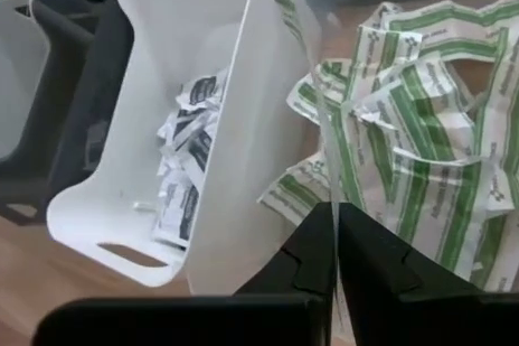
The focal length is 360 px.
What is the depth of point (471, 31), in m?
0.180
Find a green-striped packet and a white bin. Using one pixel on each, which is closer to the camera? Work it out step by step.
Green-striped packet: pixel (435, 218), depth ≈ 15.0 cm
White bin: pixel (187, 13), depth ≈ 28.5 cm
Compare the depths: 15.0 < 28.5
Closer to the camera: green-striped packet
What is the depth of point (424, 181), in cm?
15.0
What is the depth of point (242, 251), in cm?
18.2
